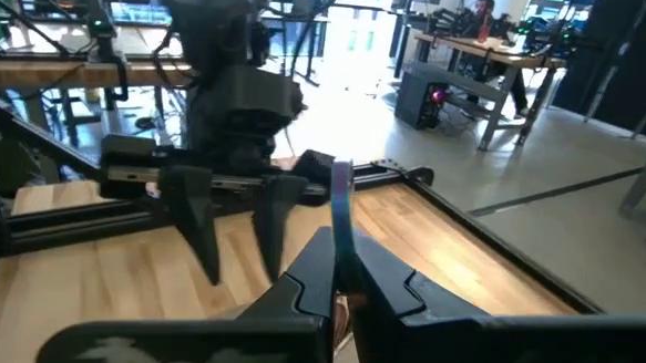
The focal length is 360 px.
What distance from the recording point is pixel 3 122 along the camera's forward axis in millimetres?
406

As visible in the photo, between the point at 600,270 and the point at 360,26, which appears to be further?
the point at 360,26

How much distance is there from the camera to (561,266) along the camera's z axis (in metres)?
2.025

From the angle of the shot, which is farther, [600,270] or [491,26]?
[491,26]

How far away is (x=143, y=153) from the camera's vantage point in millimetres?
228

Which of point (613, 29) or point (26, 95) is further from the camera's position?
point (613, 29)

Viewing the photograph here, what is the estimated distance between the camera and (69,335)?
0.110ft

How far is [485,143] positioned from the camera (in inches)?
131.98

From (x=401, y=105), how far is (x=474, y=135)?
2.612 feet

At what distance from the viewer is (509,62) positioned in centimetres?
293.6

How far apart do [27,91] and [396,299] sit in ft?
5.211

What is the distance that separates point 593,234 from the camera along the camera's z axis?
235.7 centimetres

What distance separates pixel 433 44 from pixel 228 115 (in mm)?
4018

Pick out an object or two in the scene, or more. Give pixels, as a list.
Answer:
- purple utensil [340,214]

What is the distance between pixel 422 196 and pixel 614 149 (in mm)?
4214

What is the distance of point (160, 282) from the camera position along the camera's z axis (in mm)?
475

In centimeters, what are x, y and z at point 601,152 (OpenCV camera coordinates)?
(283.9, -30.0, 373.9)

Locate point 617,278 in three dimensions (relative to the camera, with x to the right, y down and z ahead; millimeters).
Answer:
(1607, 529, 1995)
